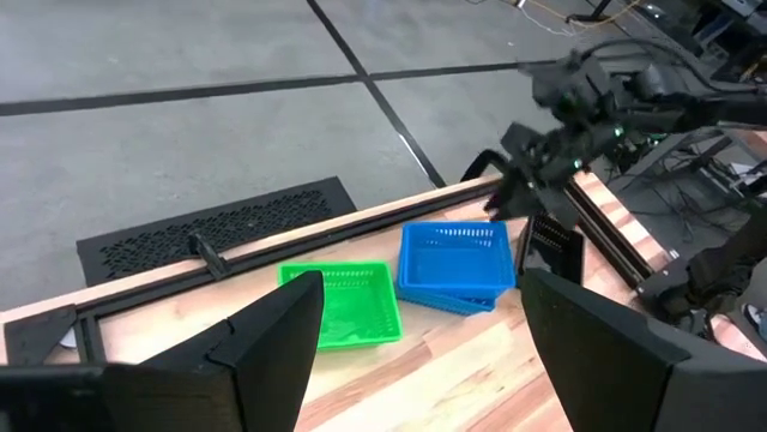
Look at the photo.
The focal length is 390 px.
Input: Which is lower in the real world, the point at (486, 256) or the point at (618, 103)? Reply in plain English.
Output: The point at (486, 256) is lower.
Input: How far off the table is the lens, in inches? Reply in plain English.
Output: It's 20.9 inches up.
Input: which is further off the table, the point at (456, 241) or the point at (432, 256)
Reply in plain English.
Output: It's the point at (456, 241).
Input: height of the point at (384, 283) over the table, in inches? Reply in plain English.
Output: Its height is 1.5 inches.
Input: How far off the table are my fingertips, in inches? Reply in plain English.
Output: I'd estimate 17.2 inches.
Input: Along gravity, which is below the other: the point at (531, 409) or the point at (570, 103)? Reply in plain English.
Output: The point at (531, 409) is lower.
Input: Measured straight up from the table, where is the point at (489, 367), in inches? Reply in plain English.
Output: Its height is 0.0 inches.
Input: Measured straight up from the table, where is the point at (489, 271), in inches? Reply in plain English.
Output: Its height is 2.1 inches.
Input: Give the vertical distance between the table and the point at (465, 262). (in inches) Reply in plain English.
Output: Its height is 1.6 inches.
